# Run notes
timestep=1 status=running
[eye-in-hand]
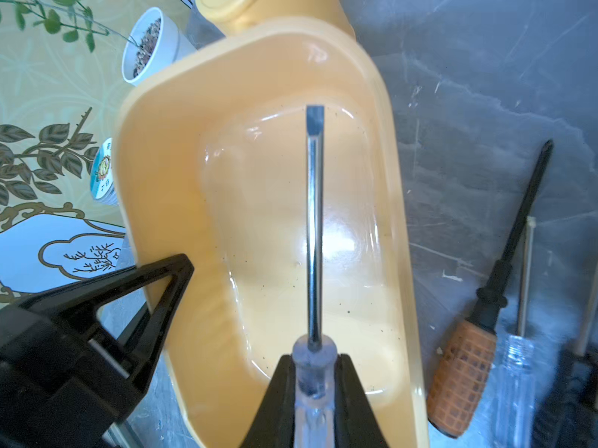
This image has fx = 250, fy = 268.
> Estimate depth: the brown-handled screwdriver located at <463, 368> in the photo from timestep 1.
14.5 cm
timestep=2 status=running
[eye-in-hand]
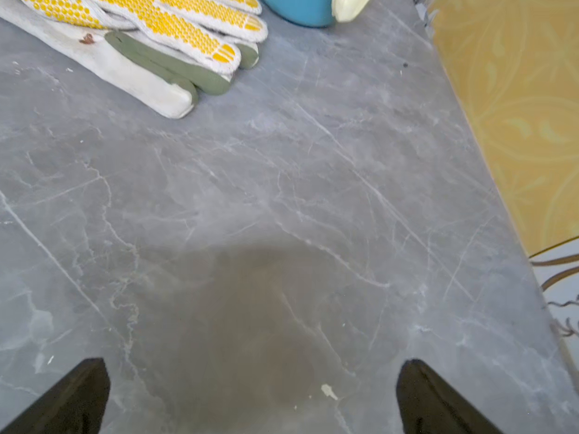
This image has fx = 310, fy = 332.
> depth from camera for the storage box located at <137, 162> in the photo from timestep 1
16.1 cm
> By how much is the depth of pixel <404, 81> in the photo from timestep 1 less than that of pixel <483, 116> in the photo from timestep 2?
18.9 cm
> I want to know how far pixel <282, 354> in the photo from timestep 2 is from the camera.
18.4 cm
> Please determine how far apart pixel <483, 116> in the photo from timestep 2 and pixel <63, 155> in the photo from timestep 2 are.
44.0 cm
